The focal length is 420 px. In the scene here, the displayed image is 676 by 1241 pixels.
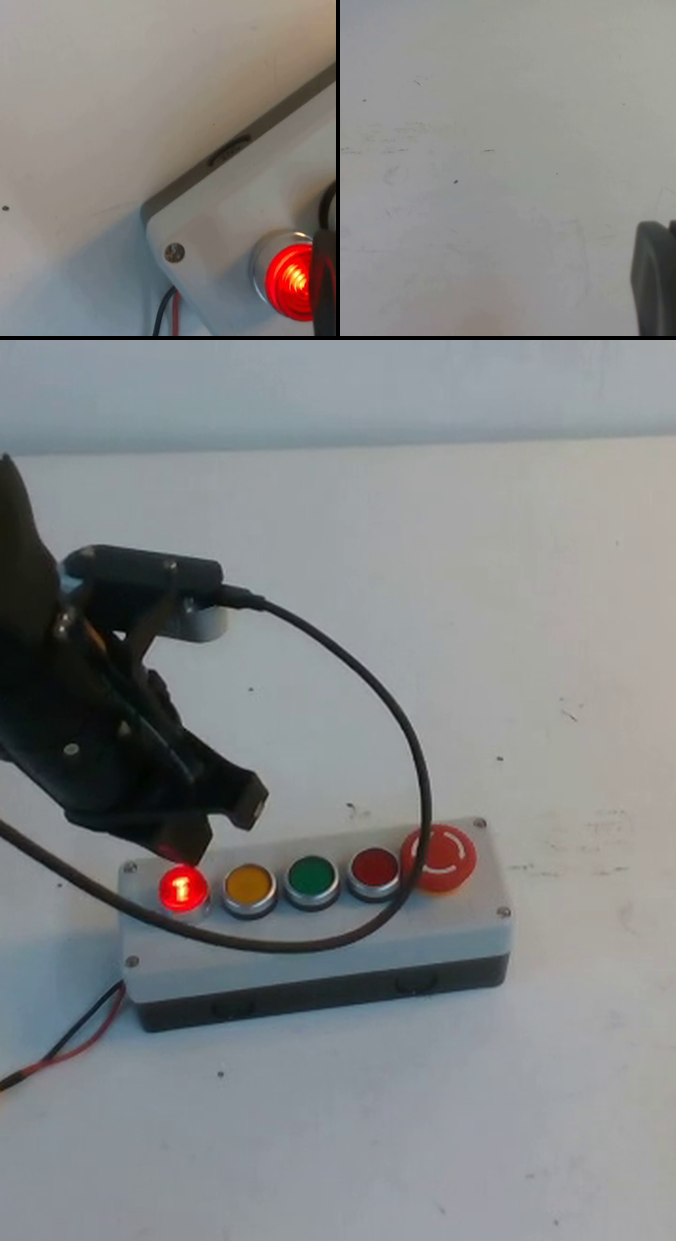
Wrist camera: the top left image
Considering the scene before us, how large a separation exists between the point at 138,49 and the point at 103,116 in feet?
0.114

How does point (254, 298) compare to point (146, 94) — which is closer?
point (254, 298)

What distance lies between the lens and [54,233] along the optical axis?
0.202 metres

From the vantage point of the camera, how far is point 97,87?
198 millimetres

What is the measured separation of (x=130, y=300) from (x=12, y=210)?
0.232 feet

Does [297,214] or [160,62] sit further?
[160,62]

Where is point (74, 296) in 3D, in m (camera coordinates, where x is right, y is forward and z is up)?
(-0.045, 0.206, -0.062)

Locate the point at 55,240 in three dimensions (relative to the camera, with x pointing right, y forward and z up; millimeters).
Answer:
(-53, 202, -34)

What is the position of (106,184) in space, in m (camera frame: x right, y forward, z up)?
(-0.029, 0.203, -0.008)

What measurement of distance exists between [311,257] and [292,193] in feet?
0.072

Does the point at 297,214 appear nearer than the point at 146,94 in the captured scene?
Yes

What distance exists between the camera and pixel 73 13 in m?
0.194

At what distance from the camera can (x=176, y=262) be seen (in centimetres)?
13.8

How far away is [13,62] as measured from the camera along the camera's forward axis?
0.193 metres

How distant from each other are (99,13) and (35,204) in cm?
9.2

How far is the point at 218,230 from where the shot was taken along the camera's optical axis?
0.453ft

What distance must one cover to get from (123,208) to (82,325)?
60 millimetres

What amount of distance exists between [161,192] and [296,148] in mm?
83

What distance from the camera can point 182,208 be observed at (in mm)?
142

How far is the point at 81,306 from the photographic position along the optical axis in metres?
0.206

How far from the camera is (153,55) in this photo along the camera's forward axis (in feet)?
0.659
